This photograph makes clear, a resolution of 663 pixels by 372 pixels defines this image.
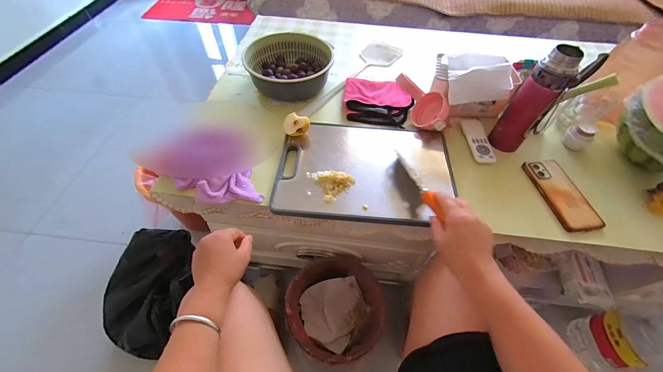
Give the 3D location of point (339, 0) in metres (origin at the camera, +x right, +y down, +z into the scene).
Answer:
(0.035, -0.871, 1.307)

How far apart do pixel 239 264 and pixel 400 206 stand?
31.7cm

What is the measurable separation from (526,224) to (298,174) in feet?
1.442

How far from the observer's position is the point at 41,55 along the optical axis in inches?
73.95

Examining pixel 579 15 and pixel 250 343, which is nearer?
pixel 250 343

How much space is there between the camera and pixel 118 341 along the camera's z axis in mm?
753

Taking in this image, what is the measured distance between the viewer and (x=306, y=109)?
0.695 metres

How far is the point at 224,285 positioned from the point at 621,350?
94.9 centimetres

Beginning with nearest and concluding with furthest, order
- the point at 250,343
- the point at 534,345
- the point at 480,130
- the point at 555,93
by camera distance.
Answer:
the point at 534,345 → the point at 250,343 → the point at 555,93 → the point at 480,130

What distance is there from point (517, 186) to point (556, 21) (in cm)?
117.6

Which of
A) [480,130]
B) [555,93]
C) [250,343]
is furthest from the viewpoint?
[480,130]

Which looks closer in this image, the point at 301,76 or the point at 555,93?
the point at 555,93

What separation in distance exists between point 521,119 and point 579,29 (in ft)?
3.710

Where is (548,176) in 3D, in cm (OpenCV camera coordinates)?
(44.4, -2.0, 57.0)

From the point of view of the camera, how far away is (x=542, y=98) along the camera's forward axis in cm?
52.1

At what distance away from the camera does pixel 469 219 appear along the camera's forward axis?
39.7cm

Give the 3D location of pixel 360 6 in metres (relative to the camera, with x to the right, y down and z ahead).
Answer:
(0.133, -0.834, 1.292)

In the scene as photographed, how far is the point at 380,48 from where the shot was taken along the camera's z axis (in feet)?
2.916

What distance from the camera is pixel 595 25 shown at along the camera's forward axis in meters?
1.208

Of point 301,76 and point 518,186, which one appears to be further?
point 301,76

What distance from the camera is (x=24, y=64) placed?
1.798 m

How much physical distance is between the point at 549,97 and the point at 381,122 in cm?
32.0

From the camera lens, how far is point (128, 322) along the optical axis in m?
0.744
